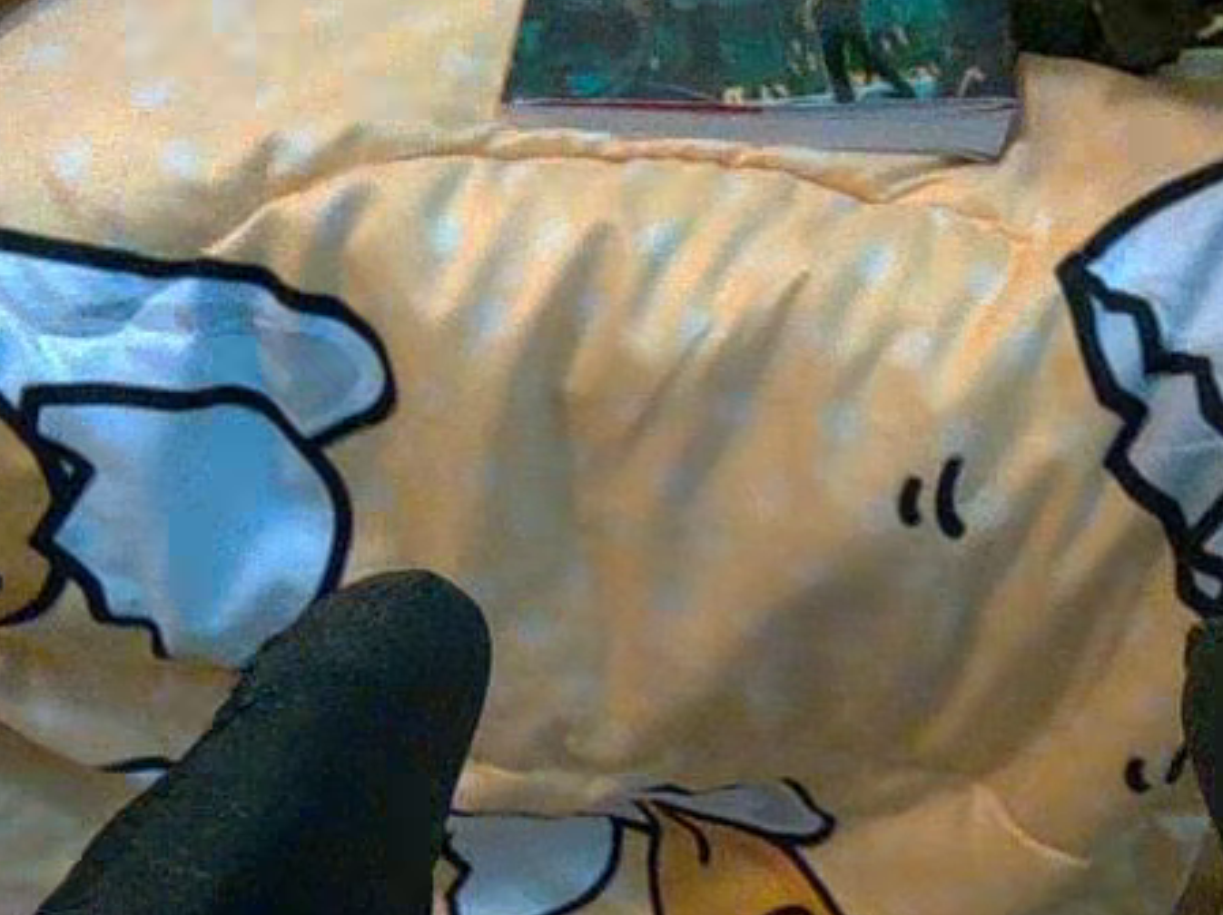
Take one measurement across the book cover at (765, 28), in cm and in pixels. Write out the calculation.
Actual span ≈ 13.7 cm
Edge pixels: (521, 28), (1006, 28)
Apparent span = 1006 − 521 = 485 px
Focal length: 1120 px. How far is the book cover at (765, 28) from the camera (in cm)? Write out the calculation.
Distance = focal length × actual span ÷ apparent span = 1120 × 13.7 ÷ 485 = 31.6 cm
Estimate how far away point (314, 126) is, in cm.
29.7
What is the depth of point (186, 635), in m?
0.354
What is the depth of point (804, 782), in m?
0.436
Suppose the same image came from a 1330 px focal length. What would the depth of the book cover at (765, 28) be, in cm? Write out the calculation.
Distance = focal length × actual span ÷ apparent span = 1330 × 13.7 ÷ 485 = 37.6 cm
